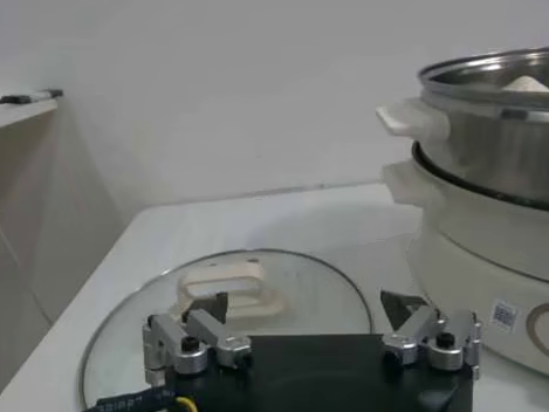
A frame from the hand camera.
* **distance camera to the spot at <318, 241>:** 53 cm
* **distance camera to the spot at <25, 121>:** 66 cm
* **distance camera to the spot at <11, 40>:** 61 cm
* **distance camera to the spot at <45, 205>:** 73 cm
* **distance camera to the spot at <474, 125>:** 26 cm
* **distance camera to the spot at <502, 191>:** 26 cm
